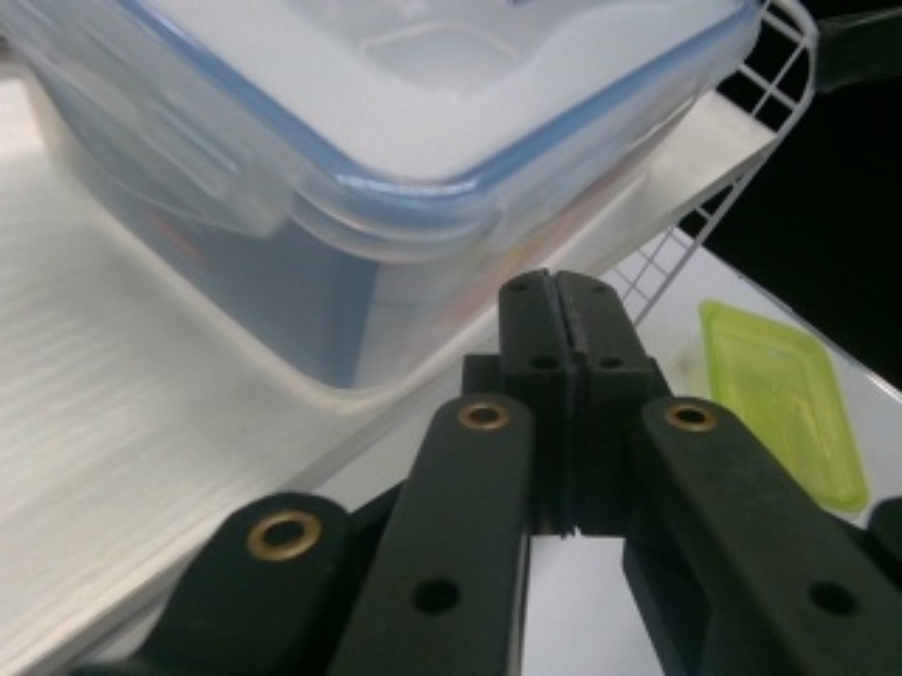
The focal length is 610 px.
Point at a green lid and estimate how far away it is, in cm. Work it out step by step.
Position in the image: (773, 381)
Edge pixels: (702, 306), (862, 465)
Span in the image = √((862 - 702)² + (465 - 306)²) = 226 px
True span ≈ 14.9 cm
Depth = focal length × true span / span in the image = 610 × 14.9 / 226 = 40.2 cm
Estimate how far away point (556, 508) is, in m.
0.08
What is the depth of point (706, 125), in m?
0.29
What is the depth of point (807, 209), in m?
0.67
